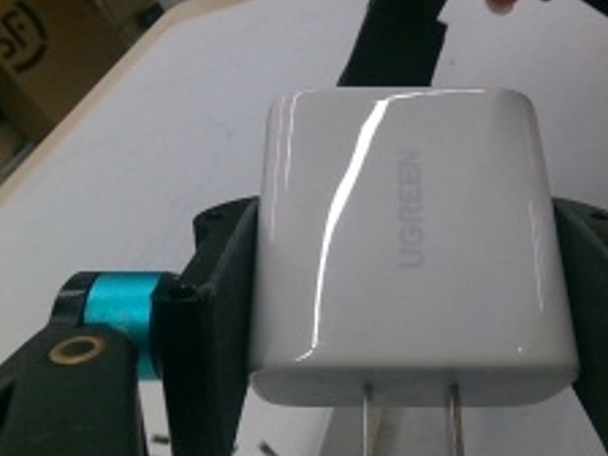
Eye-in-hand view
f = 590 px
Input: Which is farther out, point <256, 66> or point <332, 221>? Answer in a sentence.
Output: It's point <256, 66>.
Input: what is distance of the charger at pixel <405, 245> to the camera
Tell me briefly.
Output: Depth: 8.2cm.
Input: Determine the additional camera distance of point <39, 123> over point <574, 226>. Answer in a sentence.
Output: Point <39, 123> sits 246.1cm further back.
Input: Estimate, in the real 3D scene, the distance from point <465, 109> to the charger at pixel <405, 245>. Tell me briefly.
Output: roughly 2.7cm
